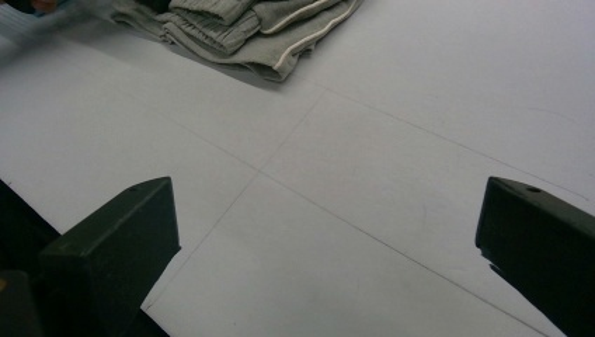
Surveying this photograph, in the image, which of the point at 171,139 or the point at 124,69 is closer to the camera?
the point at 171,139

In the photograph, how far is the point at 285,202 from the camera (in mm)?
203

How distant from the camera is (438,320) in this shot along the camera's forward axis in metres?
0.16

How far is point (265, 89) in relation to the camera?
0.26 meters

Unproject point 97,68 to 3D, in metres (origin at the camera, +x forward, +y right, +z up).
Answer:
(0.289, -0.190, 0.095)

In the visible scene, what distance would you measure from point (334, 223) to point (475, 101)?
150 mm

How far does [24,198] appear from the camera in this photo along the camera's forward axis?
0.22 metres

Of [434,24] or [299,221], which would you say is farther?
[434,24]

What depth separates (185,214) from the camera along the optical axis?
0.20 metres

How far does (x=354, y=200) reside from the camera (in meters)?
0.20

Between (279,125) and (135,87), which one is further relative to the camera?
(135,87)

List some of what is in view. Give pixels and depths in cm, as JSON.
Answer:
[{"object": "garment", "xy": [244, 27], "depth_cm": 25.3}]

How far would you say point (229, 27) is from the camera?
0.25m

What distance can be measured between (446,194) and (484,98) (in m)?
0.09

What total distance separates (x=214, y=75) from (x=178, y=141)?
0.07 meters

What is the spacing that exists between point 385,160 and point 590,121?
0.497 ft

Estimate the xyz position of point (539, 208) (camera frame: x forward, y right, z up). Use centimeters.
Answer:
(7.3, 5.8, -1.0)

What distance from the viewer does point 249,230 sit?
0.19 metres
